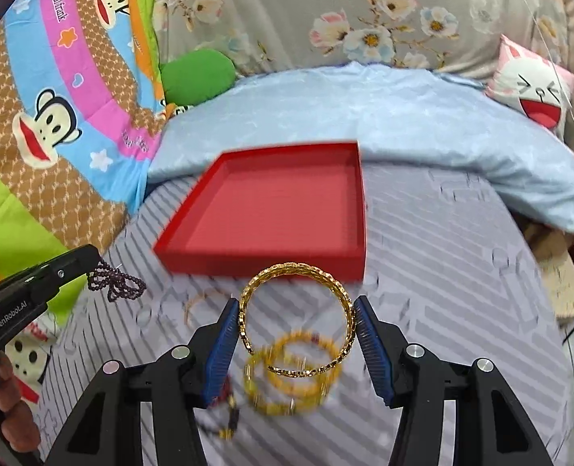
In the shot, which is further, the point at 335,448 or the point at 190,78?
the point at 190,78

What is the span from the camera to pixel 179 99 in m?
0.85

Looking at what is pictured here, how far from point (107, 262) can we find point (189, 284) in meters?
0.20

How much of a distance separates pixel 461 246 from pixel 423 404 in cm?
26.7

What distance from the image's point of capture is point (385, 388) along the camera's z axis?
60 mm

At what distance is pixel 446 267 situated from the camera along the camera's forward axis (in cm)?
23.1

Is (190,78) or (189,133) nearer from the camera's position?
(189,133)

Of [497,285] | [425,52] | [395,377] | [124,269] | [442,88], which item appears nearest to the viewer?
[395,377]

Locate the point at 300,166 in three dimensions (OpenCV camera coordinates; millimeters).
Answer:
(23, -115, 422)

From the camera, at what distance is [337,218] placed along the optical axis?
31.7 centimetres

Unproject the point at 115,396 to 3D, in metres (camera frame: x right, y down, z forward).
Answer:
(-0.049, 0.045, 0.046)

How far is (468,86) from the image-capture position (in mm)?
696

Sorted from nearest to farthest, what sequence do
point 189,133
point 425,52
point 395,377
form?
point 395,377 < point 189,133 < point 425,52

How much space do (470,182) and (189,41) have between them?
122.6 centimetres

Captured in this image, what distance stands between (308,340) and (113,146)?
61.1 centimetres

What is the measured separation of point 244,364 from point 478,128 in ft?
2.10

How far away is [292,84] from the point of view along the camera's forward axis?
0.83m

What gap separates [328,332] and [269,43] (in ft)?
3.77

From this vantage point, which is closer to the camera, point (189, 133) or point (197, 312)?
point (197, 312)

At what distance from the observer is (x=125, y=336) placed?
0.24 m

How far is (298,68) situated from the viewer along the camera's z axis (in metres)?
0.96

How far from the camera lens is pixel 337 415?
0.518ft

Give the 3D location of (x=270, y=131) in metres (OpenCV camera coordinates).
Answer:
(-0.037, -0.214, 0.496)
